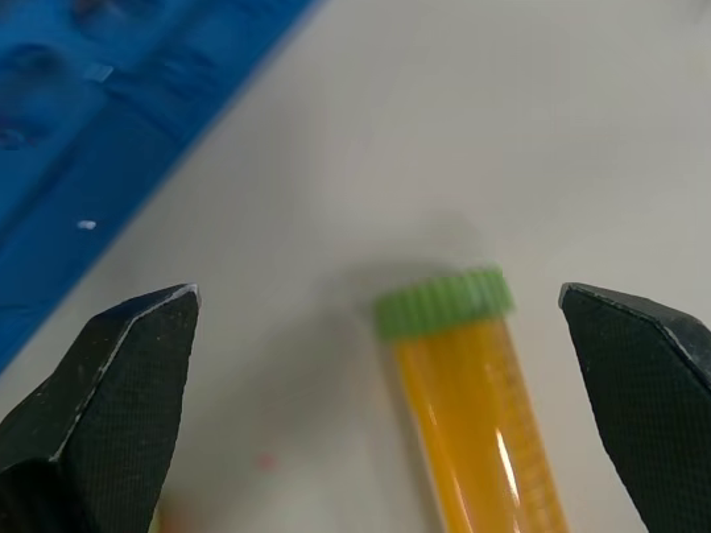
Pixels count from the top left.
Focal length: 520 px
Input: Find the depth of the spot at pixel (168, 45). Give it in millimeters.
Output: Around 141 millimeters.
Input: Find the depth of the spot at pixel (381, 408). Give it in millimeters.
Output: Around 141 millimeters.
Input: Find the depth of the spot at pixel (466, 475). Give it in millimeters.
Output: Around 131 millimeters.
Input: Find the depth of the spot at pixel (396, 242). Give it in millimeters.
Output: Around 146 millimeters.
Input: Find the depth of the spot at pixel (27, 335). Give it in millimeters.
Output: Around 158 millimeters.
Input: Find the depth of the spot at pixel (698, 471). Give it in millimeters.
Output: Around 67 millimeters.
